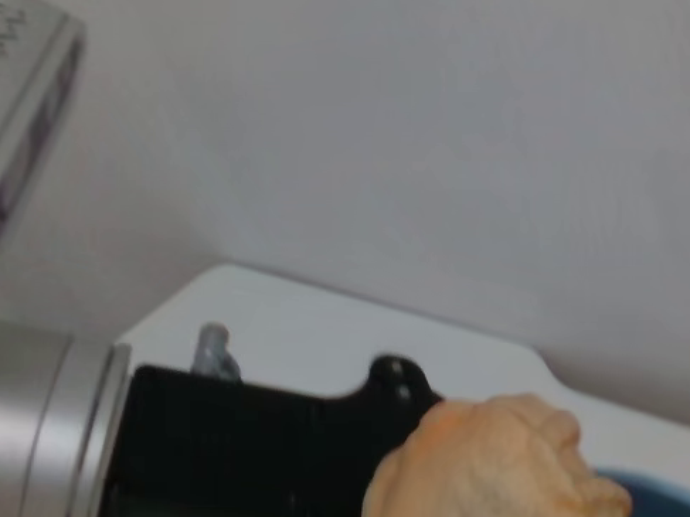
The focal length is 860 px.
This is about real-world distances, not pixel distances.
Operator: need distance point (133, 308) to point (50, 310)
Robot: Approx. 15.0 cm.
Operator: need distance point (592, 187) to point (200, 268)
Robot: Approx. 46.8 cm.
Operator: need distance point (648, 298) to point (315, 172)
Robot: Approx. 24.1 cm.
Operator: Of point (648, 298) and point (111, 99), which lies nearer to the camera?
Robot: Point (648, 298).
